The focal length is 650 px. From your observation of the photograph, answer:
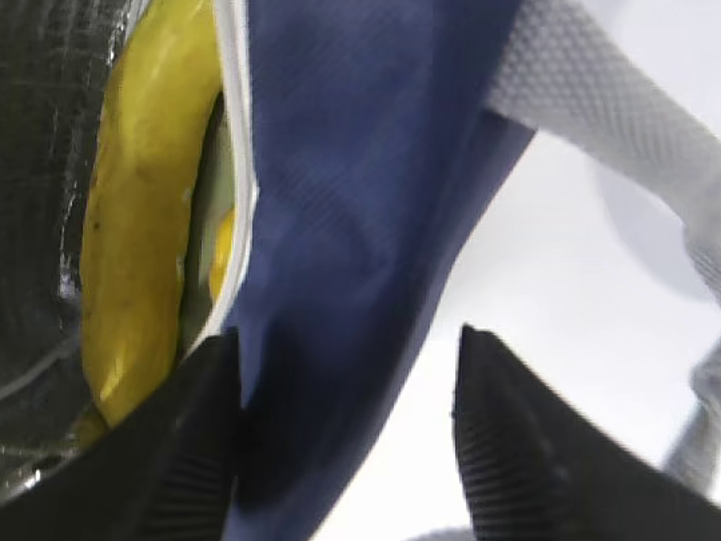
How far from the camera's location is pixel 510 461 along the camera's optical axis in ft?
0.29

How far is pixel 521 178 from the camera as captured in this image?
10.26 inches

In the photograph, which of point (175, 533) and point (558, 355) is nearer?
point (175, 533)

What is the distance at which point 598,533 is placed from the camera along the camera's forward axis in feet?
0.21

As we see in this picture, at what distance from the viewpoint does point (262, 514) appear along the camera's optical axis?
11.5 centimetres

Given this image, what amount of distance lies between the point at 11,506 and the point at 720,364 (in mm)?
218

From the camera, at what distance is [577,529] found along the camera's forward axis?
0.07 metres

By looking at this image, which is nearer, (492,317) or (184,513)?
(184,513)

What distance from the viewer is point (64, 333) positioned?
1.003 ft

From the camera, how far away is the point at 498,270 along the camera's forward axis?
265 mm

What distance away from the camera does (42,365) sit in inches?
11.44

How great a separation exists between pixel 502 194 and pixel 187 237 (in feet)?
0.42

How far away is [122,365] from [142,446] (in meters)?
0.18

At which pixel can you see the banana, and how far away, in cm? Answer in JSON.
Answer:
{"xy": [148, 249], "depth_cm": 24.5}

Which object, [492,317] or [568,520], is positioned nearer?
[568,520]

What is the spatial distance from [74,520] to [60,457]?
19.9 centimetres

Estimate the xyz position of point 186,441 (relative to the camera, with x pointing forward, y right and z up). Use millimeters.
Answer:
(86, -23, -22)

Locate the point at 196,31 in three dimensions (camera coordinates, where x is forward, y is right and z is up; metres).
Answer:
(0.223, -0.056, 0.083)
